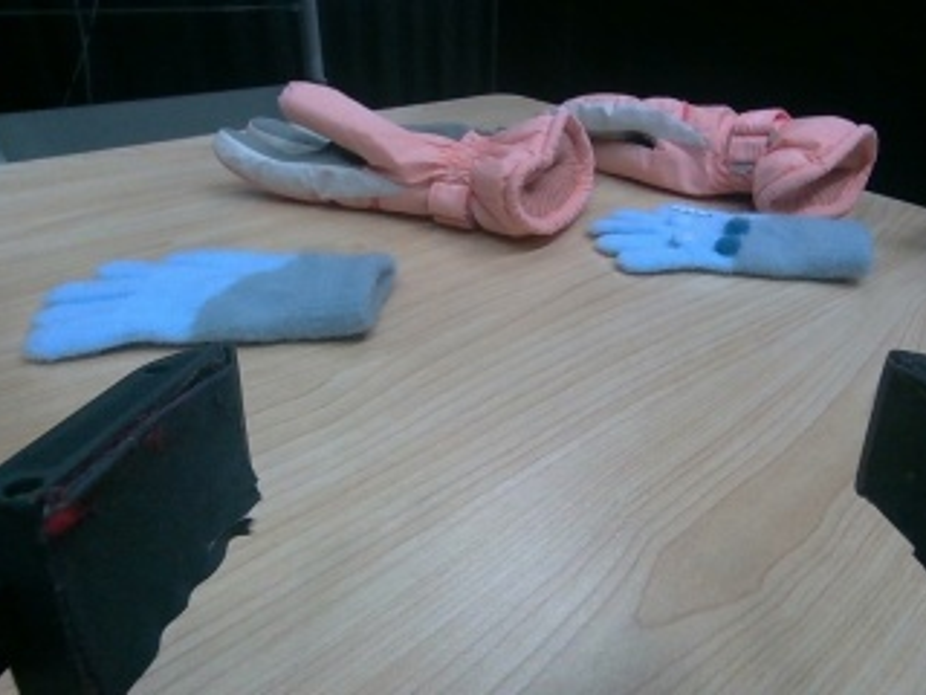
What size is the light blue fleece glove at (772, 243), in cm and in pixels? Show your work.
True size ≈ 12.8 cm
Endpoints: (597, 238), (872, 247)
Size in pixels = √((872 − 597)² + (247 − 238)²) = 275 px
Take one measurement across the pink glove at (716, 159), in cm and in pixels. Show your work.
True size ≈ 5.3 cm
Endpoints: (713, 194), (722, 108)
Size in pixels = √((722 − 713)² + (194 − 108)²) = 86 px
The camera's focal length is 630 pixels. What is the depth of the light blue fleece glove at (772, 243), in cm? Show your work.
Depth = focal length × true size ÷ size in pixels = 630 × 12.8 ÷ 275 = 29.3 cm
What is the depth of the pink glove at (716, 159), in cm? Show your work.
Depth = focal length × true size ÷ size in pixels = 630 × 5.3 ÷ 86 = 38.8 cm
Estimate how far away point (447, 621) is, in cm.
14.3
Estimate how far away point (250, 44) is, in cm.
150.8
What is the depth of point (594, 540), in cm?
16.5
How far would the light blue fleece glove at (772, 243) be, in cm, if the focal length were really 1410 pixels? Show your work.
Depth = focal length × true size ÷ size in pixels = 1410 × 12.8 ÷ 275 = 65.6 cm
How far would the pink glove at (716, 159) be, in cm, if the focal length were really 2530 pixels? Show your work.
Depth = focal length × true size ÷ size in pixels = 2530 × 5.3 ÷ 86 = 155.9 cm
